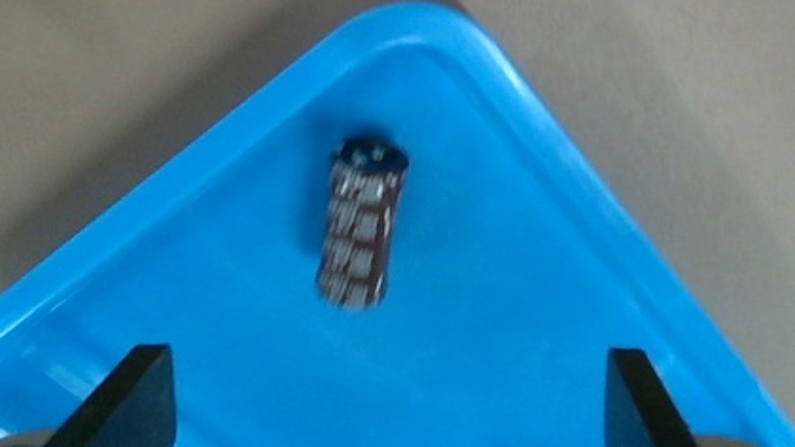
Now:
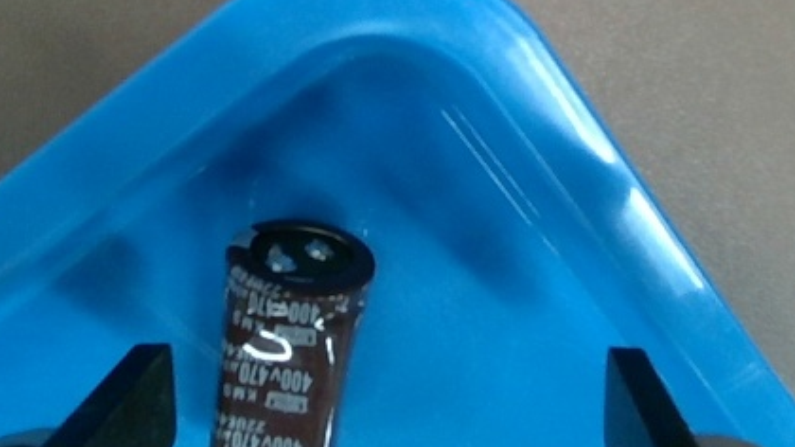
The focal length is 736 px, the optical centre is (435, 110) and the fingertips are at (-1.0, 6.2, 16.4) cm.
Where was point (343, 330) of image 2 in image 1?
[393, 197]
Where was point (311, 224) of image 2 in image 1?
[374, 137]
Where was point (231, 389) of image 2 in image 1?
[334, 228]
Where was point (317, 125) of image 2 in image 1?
[375, 85]
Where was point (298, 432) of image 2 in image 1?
[371, 250]
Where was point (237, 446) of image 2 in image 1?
[338, 256]
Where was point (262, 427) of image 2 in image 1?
[351, 246]
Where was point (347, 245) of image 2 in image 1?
[394, 150]
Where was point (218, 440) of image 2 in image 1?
[327, 254]
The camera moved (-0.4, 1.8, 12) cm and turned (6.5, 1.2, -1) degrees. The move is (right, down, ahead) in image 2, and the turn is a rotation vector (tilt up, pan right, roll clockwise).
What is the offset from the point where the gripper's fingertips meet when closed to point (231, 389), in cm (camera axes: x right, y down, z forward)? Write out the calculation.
Match in image 1: (334, 228)
Lens distortion: small
Corrected for the turn = (334, 228) rotated by (-6.5, -1.2, 1) degrees = (313, 314)
Shift in x = 313 - 231 = 82 px
Pixels from centre = 313 - 435 = -122 px
Depth = (focal length * move right - pixels from centre * move ahead) / shift = (736 * (-0.4) - (-122) * 12) / 82 = (-294.4 - (-1464)) / 82 = 1169.6 / 82 = 14.3 cm
Right of the camera = (x - centre x) * depth / focal length = (231 - 435) * 14.3 / 736 = -4.0 cm
Down from the camera = (y - centre y) * depth / focal length = (389 - 110) * 14.3 / 736 = 5.4 cm
From the fingertips = (right, down, depth) - fingertips = (-4.0, 5.4, 14.3) - (-1.0, 6.2, 16.4) = (-3.0, -0.8, -2.1) cm
Between the fingers? maybe
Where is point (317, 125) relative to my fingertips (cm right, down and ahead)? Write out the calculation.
Match in image 1: (375, 85)
Lens distortion: small
Corrected for the turn = (375, 85) rotated by (-6.5, -1.2, 1) degrees = (359, 167)
Shift in x = 359 - 317 = 42 px
Pixels from centre = 359 - 435 = -76 px
Depth = (focal length * move right - pixels from centre * move ahead) / shift = (736 * (-0.4) - (-76) * 12) / 42 = (-294.4 - (-912)) / 42 = 617.6 / 42 = 14.7 cm
Right of the camera = (x - centre x) * depth / focal length = (317 - 435) * 14.7 / 736 = -2.4 cm
Down from the camera = (y - centre y) * depth / focal length = (125 - 110) * 14.7 / 736 = 0.3 cm
From the fingertips = (right, down, depth) - fingertips = (-2.4, 0.3, 14.7) - (-1.0, 6.2, 16.4) = (-1.4, -5.9, -1.7) cm
Between the fingers? no
